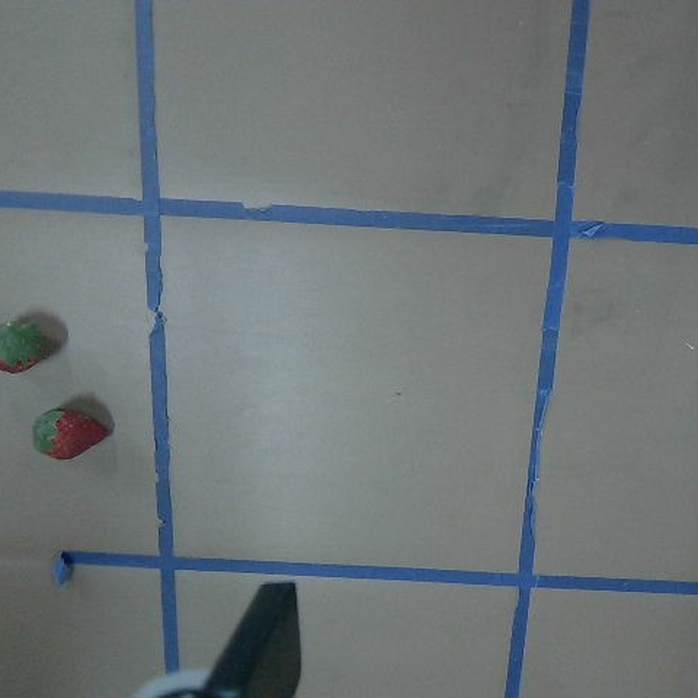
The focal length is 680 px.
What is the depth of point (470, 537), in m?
0.451
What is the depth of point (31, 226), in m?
0.398
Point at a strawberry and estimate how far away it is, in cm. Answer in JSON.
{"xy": [63, 432], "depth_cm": 40.2}
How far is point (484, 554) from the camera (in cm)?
45.4
